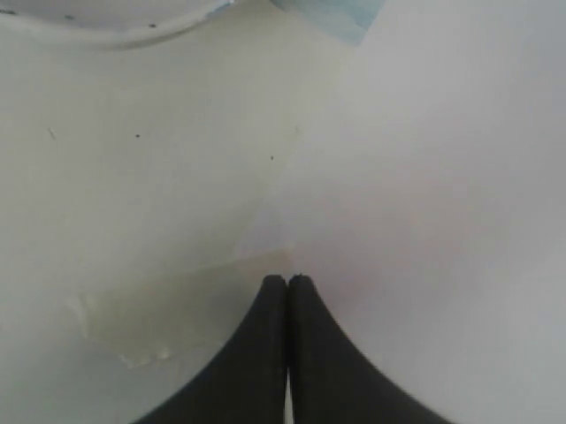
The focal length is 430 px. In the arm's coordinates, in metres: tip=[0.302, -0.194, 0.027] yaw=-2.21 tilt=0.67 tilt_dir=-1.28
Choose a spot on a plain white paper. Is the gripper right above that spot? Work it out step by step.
Plain white paper: at (442, 222)
Spot straight below the gripper: (287, 308)
Offset right in the image: about 0.055 m
Offset up in the image: about 0.026 m
Image right, in the arm's axes = (cos(yaw), sin(yaw)) = (cos(-2.21), sin(-2.21)) = (-0.597, -0.803)
Image up, in the arm's axes = (-sin(yaw), cos(yaw)) = (0.803, -0.597)
Move = offset right * image right + offset up * image up = 0.055 * (-0.597, -0.803) + 0.026 * (0.803, -0.597) = (-0.012, -0.060) m
New position = tip + move = (0.302, -0.194) + (-0.012, -0.060) = (0.290, -0.254) m
Distance to move = sqrt((-0.012)^2 + (-0.060)^2) = 0.061 m
Lined up (within 0.02 m)? 0.061 >= 0.02, so no
